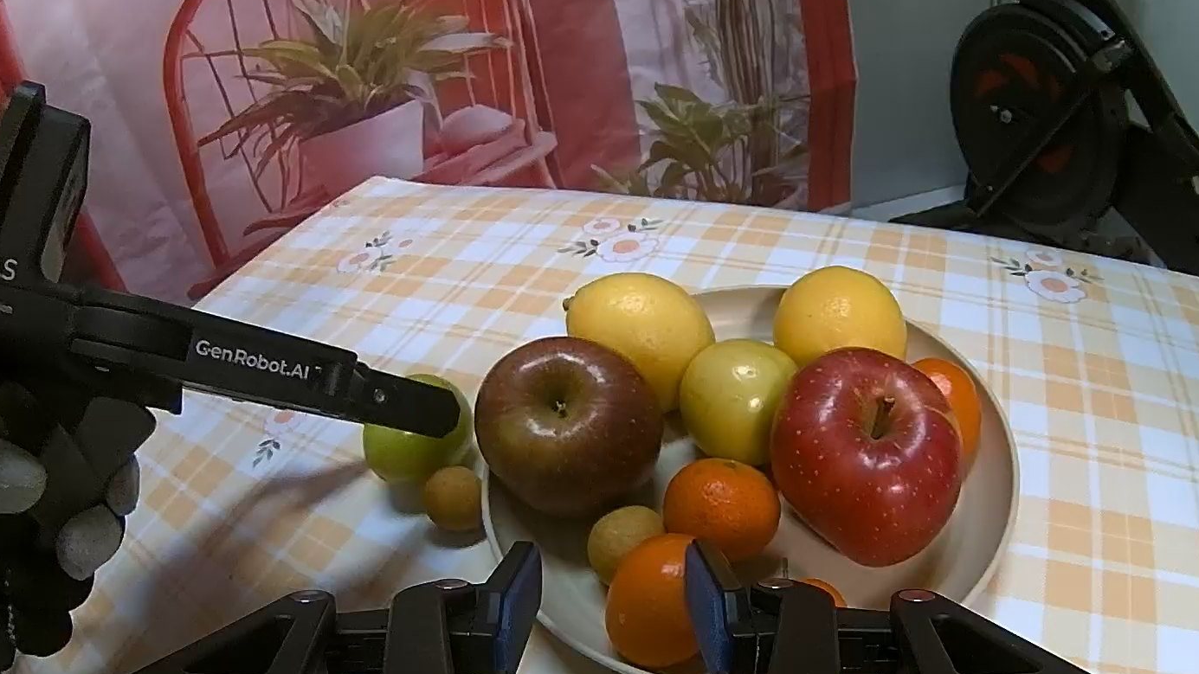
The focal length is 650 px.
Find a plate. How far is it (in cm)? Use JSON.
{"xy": [955, 565], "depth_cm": 18.4}
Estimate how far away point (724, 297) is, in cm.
29.5
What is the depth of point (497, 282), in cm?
39.4
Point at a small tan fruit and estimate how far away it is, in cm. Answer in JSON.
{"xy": [450, 491], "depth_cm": 23.7}
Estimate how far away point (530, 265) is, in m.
0.403
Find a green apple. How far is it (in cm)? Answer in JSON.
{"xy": [397, 456], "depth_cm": 24.7}
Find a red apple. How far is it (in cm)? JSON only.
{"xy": [864, 437], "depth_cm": 17.5}
